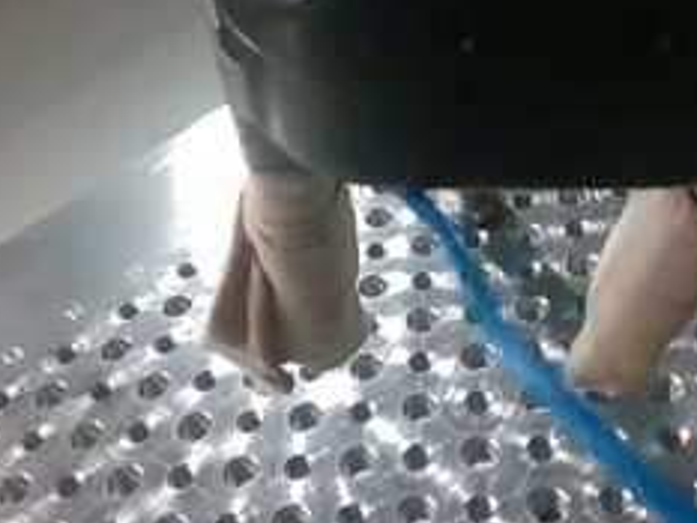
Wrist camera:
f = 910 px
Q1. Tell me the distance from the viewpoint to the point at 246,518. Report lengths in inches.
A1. About 8.1 inches.

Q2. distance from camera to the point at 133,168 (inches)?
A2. About 12.4 inches.

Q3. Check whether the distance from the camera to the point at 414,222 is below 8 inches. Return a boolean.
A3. False

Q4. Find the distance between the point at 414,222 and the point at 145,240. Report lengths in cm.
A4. About 8.4 centimeters.

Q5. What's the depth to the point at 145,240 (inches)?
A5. About 11.2 inches.

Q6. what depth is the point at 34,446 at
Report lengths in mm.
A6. About 236 millimeters.

